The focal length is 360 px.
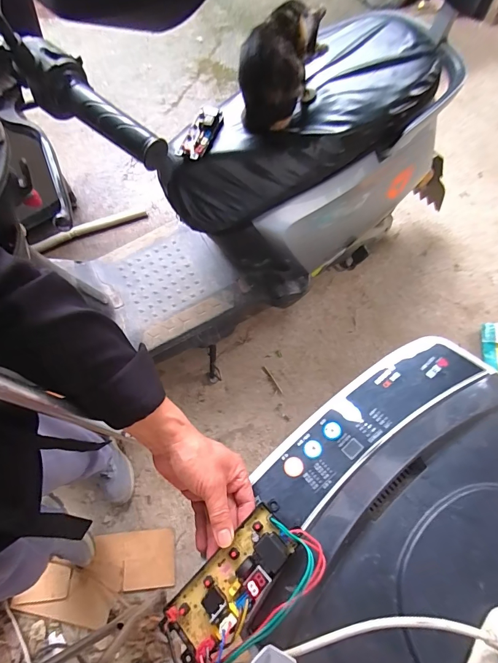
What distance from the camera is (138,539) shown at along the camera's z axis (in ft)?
3.558

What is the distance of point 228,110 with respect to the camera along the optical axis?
2.722 feet

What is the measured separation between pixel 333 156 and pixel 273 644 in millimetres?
834

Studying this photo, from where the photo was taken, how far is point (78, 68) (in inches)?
15.03

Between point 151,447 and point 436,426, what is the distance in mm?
338

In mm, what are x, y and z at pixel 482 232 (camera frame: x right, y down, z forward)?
(972, -411, 1486)

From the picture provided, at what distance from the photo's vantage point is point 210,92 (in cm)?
203.7

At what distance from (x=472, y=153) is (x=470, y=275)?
0.731 meters

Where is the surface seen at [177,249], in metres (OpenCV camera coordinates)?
(-0.227, -0.260, 1.145)

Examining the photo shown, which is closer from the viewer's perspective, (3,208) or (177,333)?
(3,208)

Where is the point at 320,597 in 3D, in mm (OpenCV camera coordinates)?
(72, 268, 363)

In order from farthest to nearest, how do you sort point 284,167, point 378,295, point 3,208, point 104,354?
1. point 378,295
2. point 284,167
3. point 3,208
4. point 104,354

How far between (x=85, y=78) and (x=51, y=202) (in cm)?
133.8

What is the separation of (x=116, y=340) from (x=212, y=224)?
0.552 meters

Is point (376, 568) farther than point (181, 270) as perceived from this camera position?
No

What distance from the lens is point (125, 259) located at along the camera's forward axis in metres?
1.152

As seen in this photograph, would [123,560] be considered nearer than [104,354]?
No

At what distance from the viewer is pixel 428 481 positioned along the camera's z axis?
41.0 centimetres

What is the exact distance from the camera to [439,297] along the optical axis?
136.4 centimetres

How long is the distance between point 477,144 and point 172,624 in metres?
2.156

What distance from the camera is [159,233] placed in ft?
3.842

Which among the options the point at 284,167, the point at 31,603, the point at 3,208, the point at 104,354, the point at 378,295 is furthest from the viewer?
the point at 378,295

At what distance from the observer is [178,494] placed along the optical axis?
1.113 m
